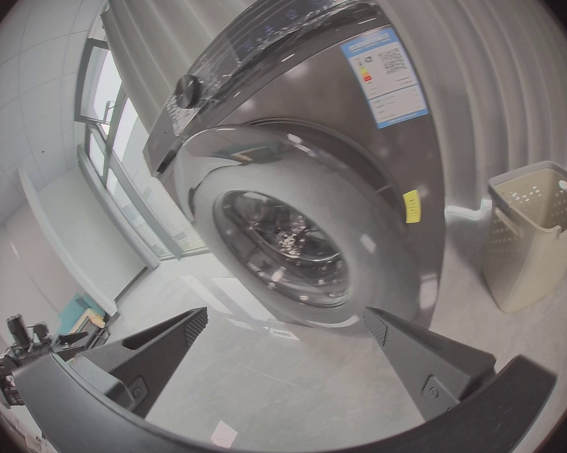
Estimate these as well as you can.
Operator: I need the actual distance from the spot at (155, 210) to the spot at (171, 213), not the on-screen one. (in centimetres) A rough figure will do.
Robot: 44 cm
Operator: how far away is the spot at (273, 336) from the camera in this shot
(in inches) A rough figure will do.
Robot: 26 in
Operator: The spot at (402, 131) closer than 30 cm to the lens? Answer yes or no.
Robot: Yes
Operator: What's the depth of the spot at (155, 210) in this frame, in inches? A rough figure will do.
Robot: 80 in
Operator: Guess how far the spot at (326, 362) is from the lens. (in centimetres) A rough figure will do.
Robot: 48 cm
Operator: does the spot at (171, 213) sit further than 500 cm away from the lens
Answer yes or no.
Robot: No
